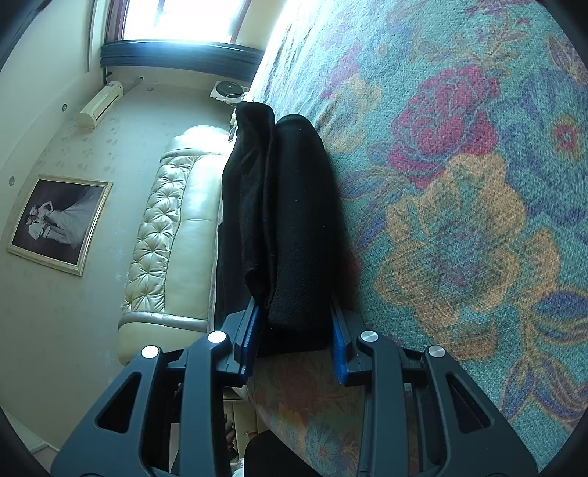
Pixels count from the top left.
1. I'd like to know which is nearer the camera: the surface at 150,297 or the surface at 348,250.
the surface at 348,250
2. What's the distance from my viewpoint to the rounded folded roll at 301,220?
11.7 centimetres
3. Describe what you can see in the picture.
Your dark gripper is at a folded black cloth on a colourful floral-patterned surface, with a tufted cream headboard, a framed picture on a pale wall and a bright window beyond.
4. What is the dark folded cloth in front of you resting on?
A floral-patterned cover
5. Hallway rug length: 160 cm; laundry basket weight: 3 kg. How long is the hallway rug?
The hallway rug is 160 cm long.
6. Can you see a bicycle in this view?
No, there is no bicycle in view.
7. what depth is the padded headboard at 173,235 at
126.1 centimetres
8. Please compare the surface at 460,223 and the surface at 154,142 and say which is nearer to the camera.
the surface at 460,223
